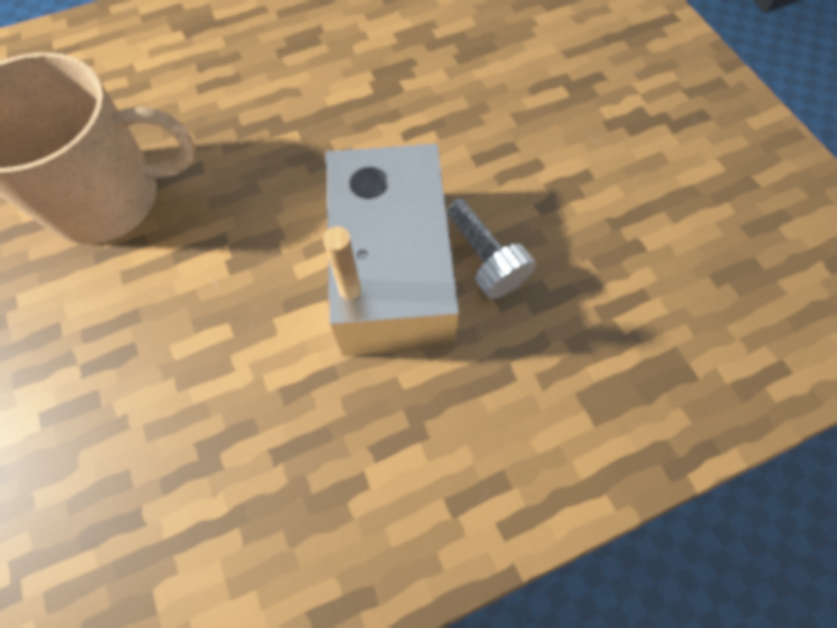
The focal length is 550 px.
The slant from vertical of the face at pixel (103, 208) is 5 deg.
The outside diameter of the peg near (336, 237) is 1.3 cm.
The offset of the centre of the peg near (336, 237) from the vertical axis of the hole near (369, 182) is 7.7 cm.
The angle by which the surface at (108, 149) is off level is 88 deg.
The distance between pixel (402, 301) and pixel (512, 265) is 7.8 cm.
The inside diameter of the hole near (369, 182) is 2.6 cm.
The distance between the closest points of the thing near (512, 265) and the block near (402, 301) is 0.4 cm.
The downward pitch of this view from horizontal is 66 deg.
